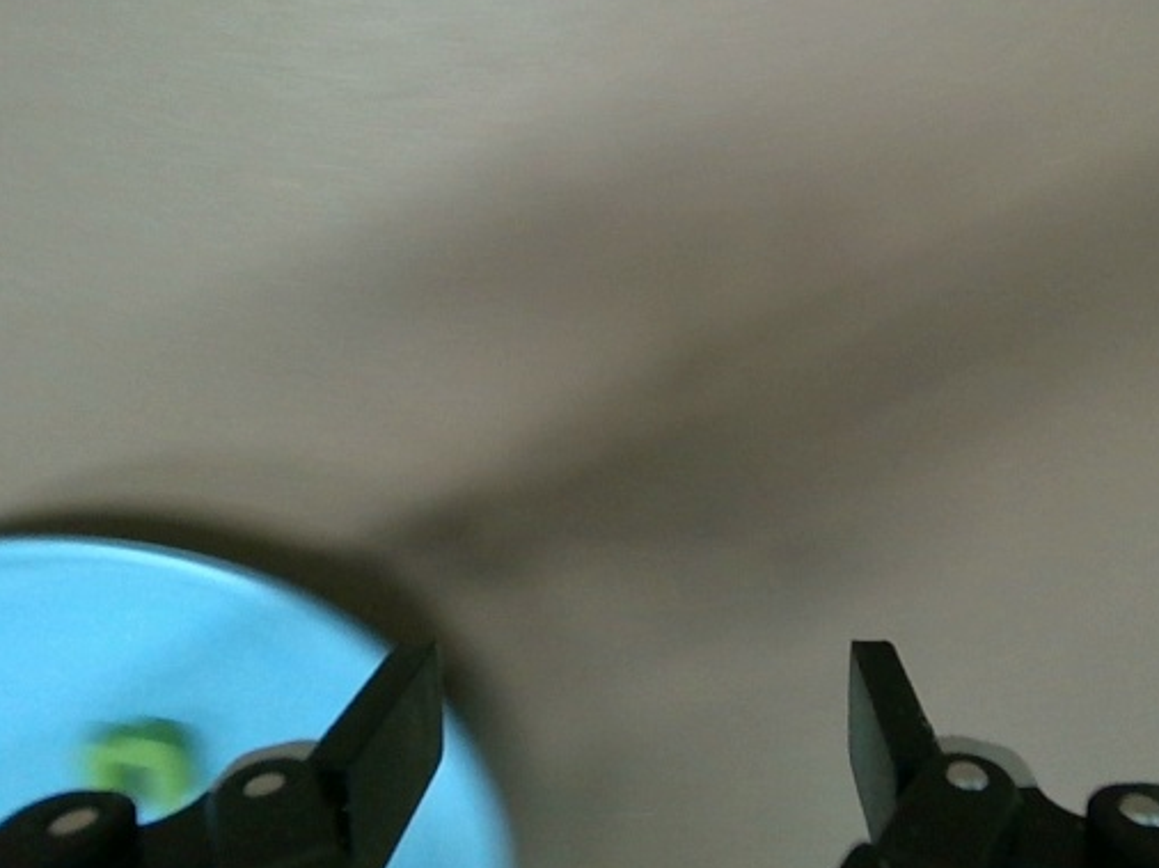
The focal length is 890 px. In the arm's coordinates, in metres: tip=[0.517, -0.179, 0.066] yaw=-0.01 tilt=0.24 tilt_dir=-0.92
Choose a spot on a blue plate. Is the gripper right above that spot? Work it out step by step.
Blue plate: at (90, 640)
Spot straight below the gripper: (619, 498)
Offset right in the image ~ -0.130 m
Offset up in the image ~ -0.021 m
Image right, in the arm's axes = (cos(yaw), sin(yaw)) = (cos(-0.01), sin(-0.01)) = (1.000, -0.010)
Image up, in the arm's axes = (-sin(yaw), cos(yaw)) = (0.010, 1.000)
Move = offset right * image right + offset up * image up = -0.130 * (1.000, -0.010) + (-0.021) * (0.010, 1.000) = (-0.130, -0.020) m
Goal = tip + move = (0.517, -0.179) + (-0.130, -0.020) = (0.387, -0.199) m
Length of the move = sqrt((-0.130)**2 + (-0.020)**2) = 0.132 m
Lined up (within 0.02 m)? 0.132 >= 0.02, so no
